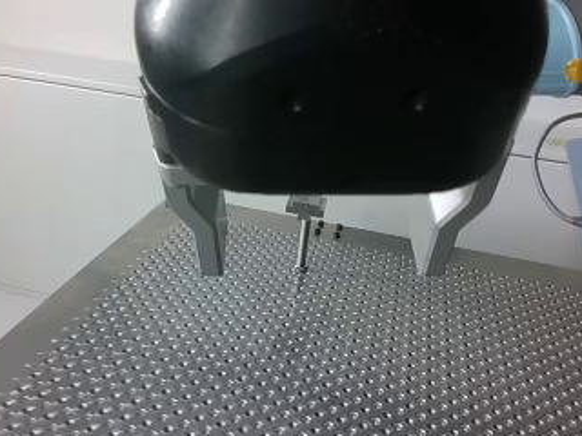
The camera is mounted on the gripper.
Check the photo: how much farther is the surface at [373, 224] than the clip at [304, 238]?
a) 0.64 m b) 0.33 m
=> a
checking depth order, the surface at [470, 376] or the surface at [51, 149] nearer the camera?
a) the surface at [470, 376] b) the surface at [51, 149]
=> a
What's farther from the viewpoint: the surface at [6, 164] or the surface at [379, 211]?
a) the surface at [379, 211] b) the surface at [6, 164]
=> b
